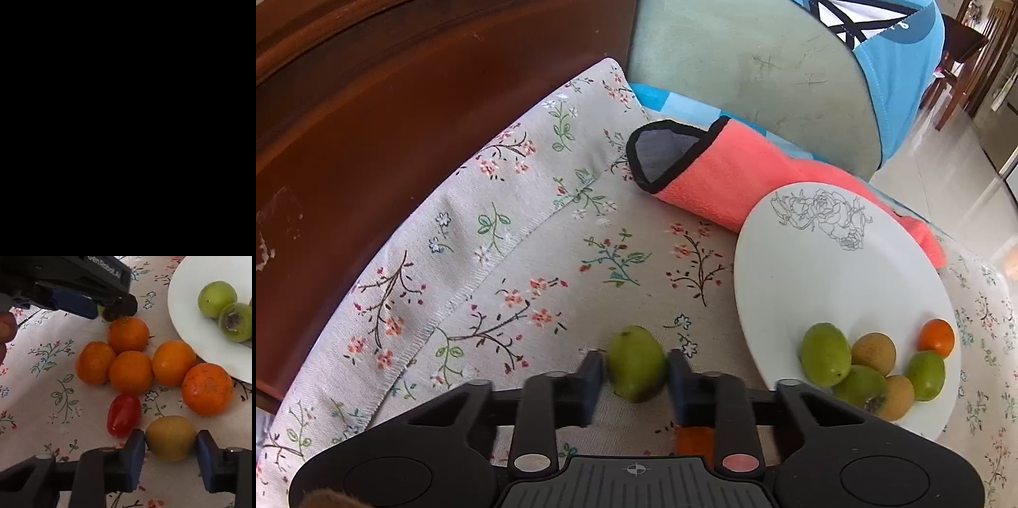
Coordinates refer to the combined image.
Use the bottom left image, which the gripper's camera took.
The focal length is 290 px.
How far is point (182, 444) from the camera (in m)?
0.136
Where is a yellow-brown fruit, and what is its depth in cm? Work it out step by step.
Position in the image: (170, 438)
Edge pixels: (169, 415), (174, 461)
Size in the image = sqrt((174 - 169)**2 + (461 - 415)**2) = 46 px
True size ~ 2.3 cm
Distance from the camera = focal length * true size / size in the image = 290 * 2.3 / 46 = 14.5 cm
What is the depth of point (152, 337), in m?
0.238
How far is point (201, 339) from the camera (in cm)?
20.5
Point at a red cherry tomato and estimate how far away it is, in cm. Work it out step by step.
Position in the image: (123, 414)
Edge pixels: (119, 439), (128, 393)
Size in the image = sqrt((128 - 119)**2 + (439 - 393)**2) = 47 px
True size ~ 3.0 cm
Distance from the camera = focal length * true size / size in the image = 290 * 3.0 / 47 = 18.5 cm
